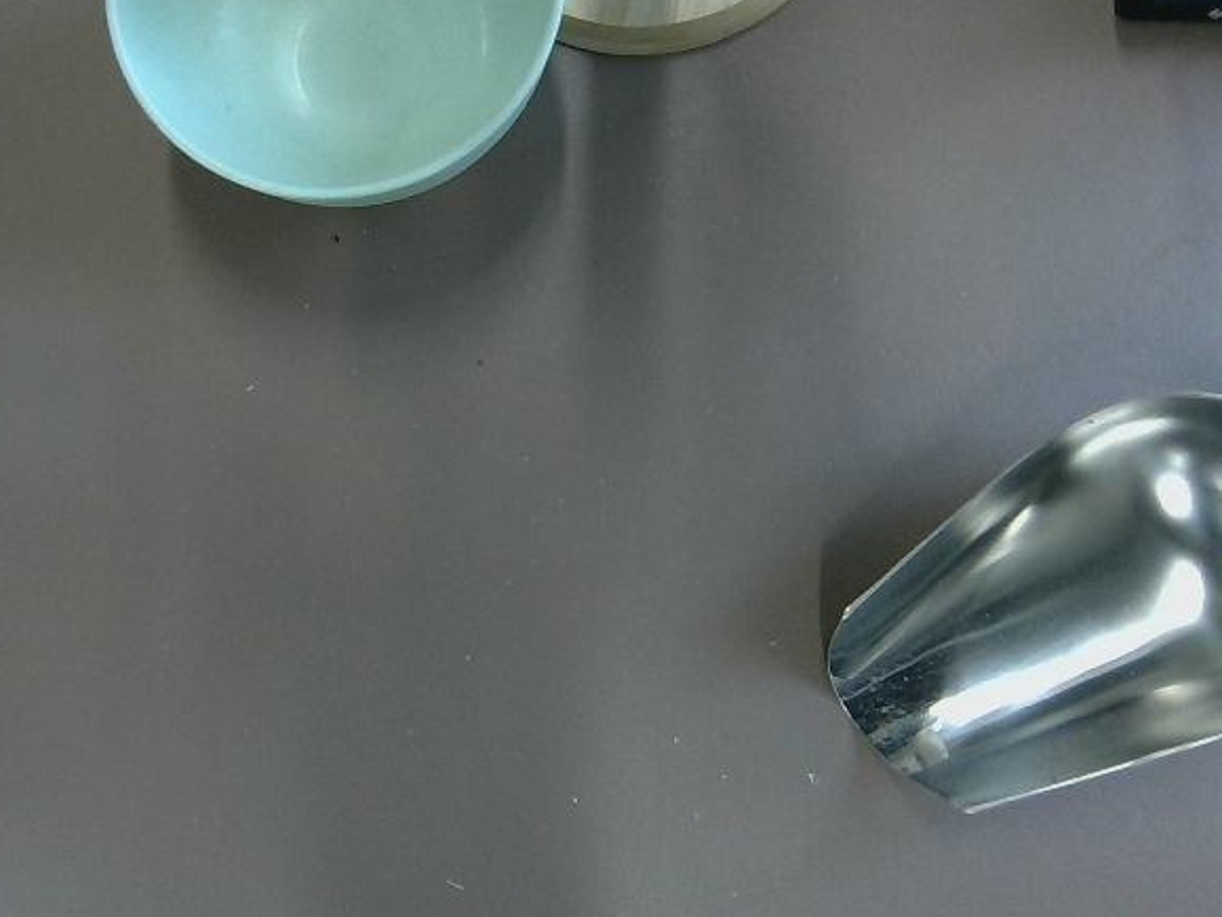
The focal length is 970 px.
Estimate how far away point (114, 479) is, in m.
0.332
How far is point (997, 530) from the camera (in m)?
0.295
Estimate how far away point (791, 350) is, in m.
0.325
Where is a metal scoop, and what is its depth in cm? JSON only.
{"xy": [1052, 601], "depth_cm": 29.3}
